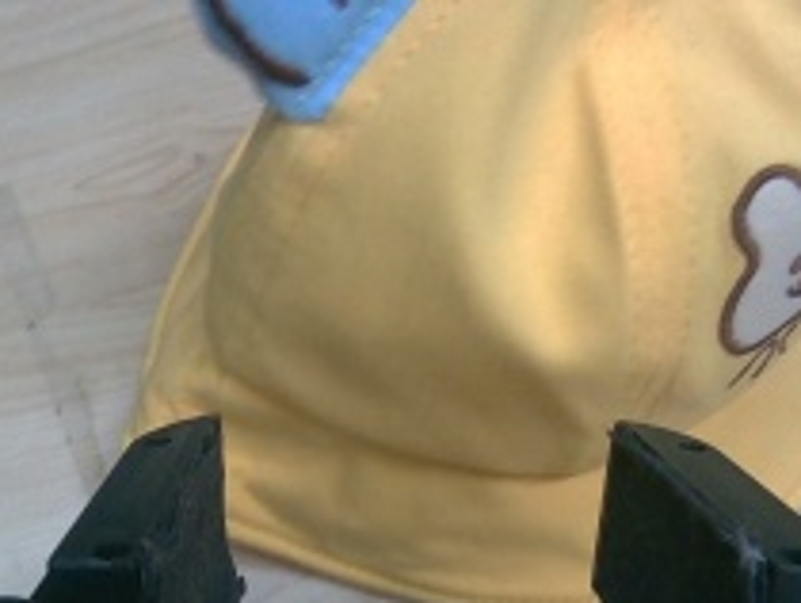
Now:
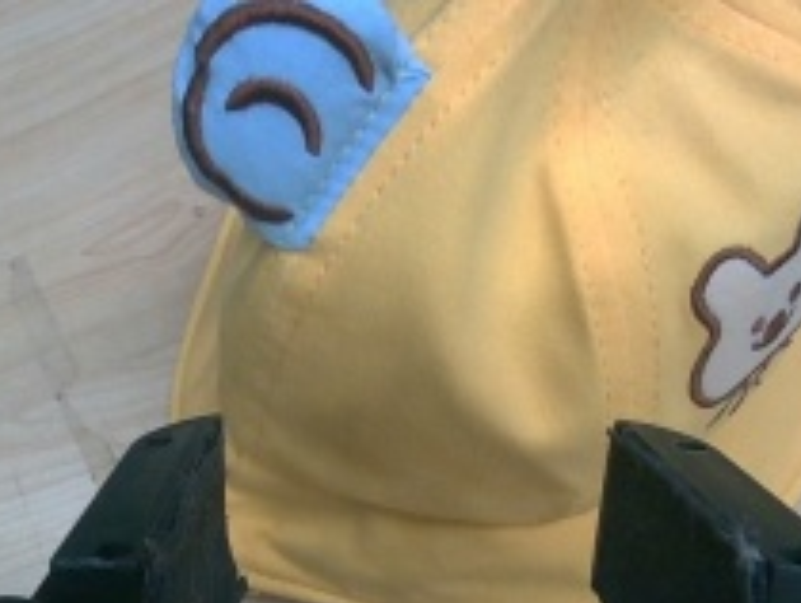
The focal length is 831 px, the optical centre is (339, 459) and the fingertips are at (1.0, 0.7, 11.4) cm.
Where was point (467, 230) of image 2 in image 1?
[500, 108]
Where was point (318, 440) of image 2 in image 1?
[310, 352]
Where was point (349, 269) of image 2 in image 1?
[365, 143]
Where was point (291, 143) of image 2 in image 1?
out of view
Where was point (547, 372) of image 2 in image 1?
[572, 280]
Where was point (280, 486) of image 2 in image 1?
[263, 413]
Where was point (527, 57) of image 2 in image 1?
out of view
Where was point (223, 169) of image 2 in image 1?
[238, 17]
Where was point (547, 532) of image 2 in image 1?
[550, 490]
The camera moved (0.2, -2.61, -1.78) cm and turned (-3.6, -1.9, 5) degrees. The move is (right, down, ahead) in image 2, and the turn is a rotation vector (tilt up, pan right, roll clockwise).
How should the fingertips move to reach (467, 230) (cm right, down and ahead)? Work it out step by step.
In image 1: (500, 108)
Lens distortion: small
Without the rotation = (500, 108) rotated by (3.6, 1.9, -5) degrees = (499, 28)
Parallax in y = 28 − 230 = -202 px
Pixels from centre = 28 − 459 = -431 px
Depth = (focal length × move down − pixels from centre × move ahead) / parallax = (831 × (-2.61) − (-431) × (-1.78)) / (-202) = (-2168.91 − 767.18) / (-202) = -2936.09 / (-202) = 14.5 cm
Right of the camera = (x − centre x) × depth / focal length = (467 − 339) × 14.5 / 831 = 2.2 cm
Down from the camera = (y − centre y) × depth / focal length = (230 − 459) × 14.5 / 831 = -4.0 cm
From the fingertips = (right, down, depth) − fingertips = (2.2, -4.0, 14.5) − (1.0, 0.7, 11.4) = (1.2, -4.7, 3.1) cm
Between the fingers? no
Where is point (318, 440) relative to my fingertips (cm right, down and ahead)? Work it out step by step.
In image 1: (310, 352)
Lens distortion: small
Without the rotation = (310, 352) rotated by (3.6, 1.9, -5) degrees = (326, 300)
Parallax in y = 300 − 440 = -140 px
Pixels from centre = 300 − 459 = -159 px
Depth = (focal length × move down − pixels from centre × move ahead) / parallax = (831 × (-2.61) − (-159) × (-1.78)) / (-140) = (-2168.91 − 283.02) / (-140) = -2451.93 / (-140) = 17.5 cm
Right of the camera = (x − centre x) × depth / focal length = (318 − 339) × 17.5 / 831 = -0.4 cm
Down from the camera = (y − centre y) × depth / focal length = (440 − 459) × 17.5 / 831 = -0.4 cm
From the fingertips = (right, down, depth) − fingertips = (-0.4, -0.4, 17.5) − (1.0, 0.7, 11.4) = (-1.4, -1.1, 6.1) cm
Between the fingers? no
